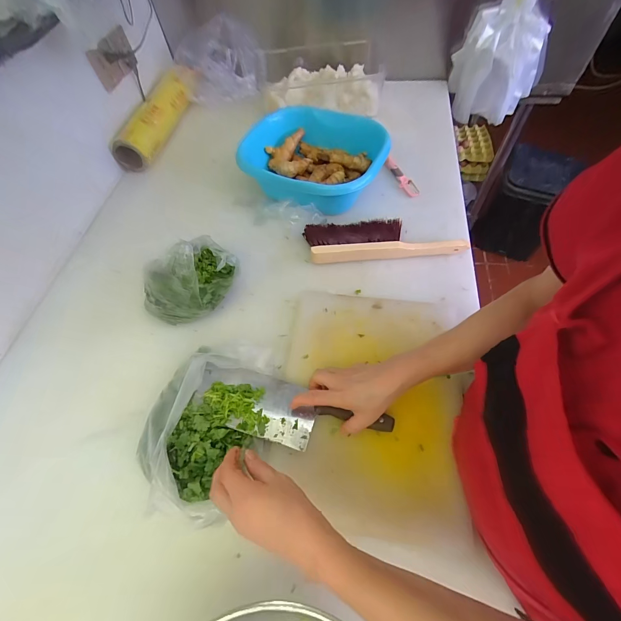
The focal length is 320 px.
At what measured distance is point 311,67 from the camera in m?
0.998

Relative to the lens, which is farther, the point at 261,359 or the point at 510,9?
the point at 510,9

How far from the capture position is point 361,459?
0.469 m

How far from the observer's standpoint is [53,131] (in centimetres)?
65.4

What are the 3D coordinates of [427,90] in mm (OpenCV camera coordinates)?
(367, -689, 1003)

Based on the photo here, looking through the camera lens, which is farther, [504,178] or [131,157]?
[504,178]

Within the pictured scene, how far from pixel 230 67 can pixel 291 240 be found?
0.604 meters

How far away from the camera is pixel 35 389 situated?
1.845ft

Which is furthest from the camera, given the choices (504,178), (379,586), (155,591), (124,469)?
(504,178)

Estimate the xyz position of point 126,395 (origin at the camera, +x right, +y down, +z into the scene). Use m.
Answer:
(-0.323, 0.150, 0.563)

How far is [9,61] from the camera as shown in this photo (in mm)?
548

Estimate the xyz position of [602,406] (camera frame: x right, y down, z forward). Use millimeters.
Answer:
(177, 58, 194)

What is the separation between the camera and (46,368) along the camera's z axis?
58.2cm

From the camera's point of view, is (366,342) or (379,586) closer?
(379,586)

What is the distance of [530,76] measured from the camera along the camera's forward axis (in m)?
0.945

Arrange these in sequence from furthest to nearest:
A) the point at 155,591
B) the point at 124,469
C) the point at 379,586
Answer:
the point at 124,469 > the point at 155,591 > the point at 379,586

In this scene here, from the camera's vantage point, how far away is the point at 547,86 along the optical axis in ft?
3.263

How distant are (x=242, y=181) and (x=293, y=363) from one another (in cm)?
49.4

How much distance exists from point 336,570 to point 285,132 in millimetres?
838

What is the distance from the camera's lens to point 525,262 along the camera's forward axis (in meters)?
1.540

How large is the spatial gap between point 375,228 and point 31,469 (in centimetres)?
72.9

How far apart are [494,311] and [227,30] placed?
0.984m

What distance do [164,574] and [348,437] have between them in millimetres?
302
